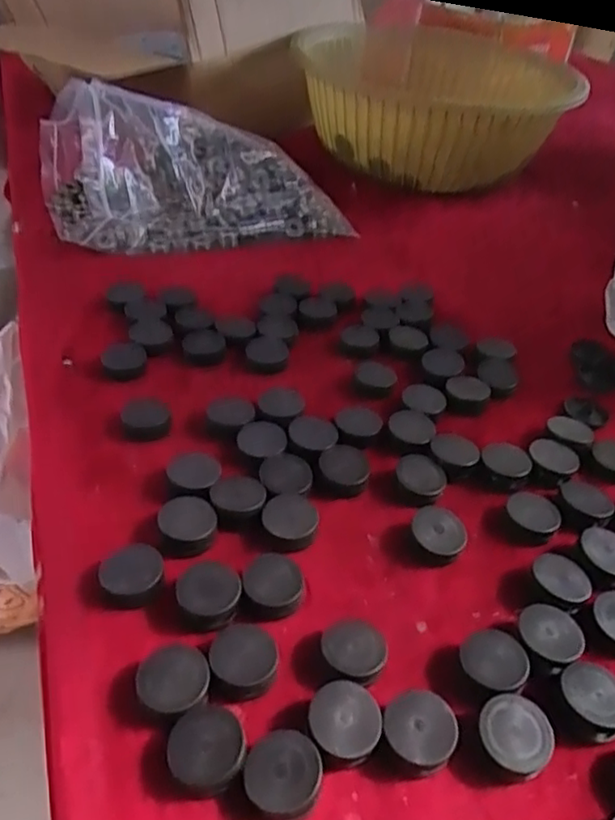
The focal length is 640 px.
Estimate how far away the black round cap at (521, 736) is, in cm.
29.4
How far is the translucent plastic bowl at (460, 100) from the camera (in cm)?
84.9
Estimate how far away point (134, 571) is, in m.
0.335
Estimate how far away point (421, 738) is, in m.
0.283
